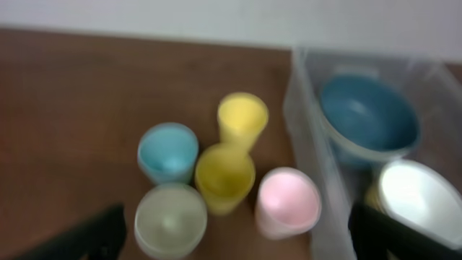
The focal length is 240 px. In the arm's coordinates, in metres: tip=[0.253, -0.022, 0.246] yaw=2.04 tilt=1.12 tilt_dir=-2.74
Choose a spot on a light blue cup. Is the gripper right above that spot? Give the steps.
Light blue cup: pixel (169, 144)
Where the gripper would land: below the picture
Gap right in the picture ~ -0.065 m
Gap up in the picture ~ 0.164 m
Picture right, in the arm's axes = (cos(yaw), sin(yaw)) = (cos(2.04), sin(2.04)) = (-0.452, 0.892)
Picture up, in the arm's axes = (-sin(yaw), cos(yaw)) = (-0.892, -0.452)
Move = gap right * picture right + gap up * picture up = -0.065 * (-0.452, 0.892) + 0.164 * (-0.892, -0.452) = (-0.117, -0.132) m
Target = tip + move = (0.253, -0.022) + (-0.117, -0.132) = (0.136, -0.154) m
Distance to move = sqrt((-0.117)**2 + (-0.132)**2) = 0.176 m
Lined up (within 0.02 m)? 0.176 >= 0.02, so no
